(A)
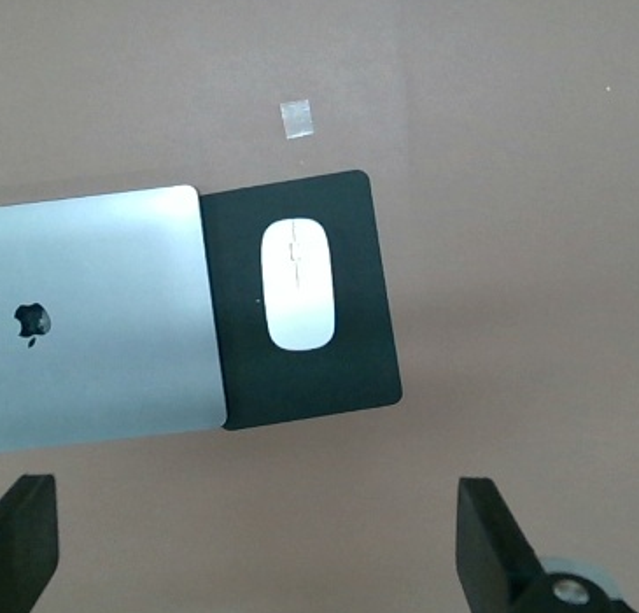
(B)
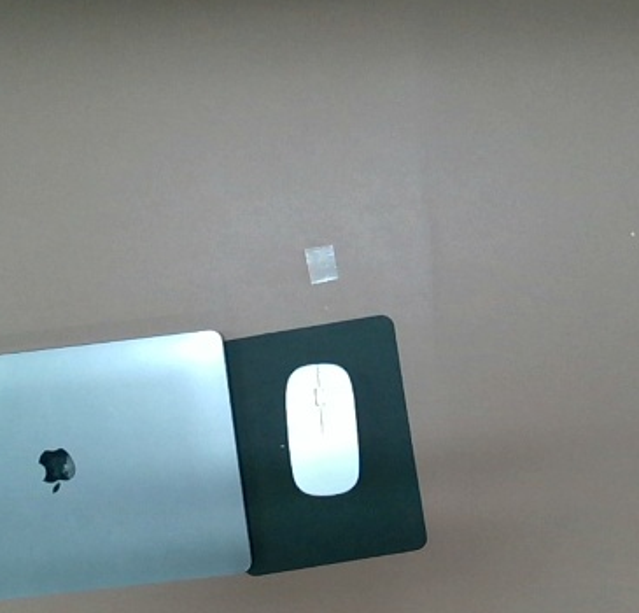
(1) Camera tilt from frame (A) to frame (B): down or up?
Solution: up
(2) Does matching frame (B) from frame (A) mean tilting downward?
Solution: no
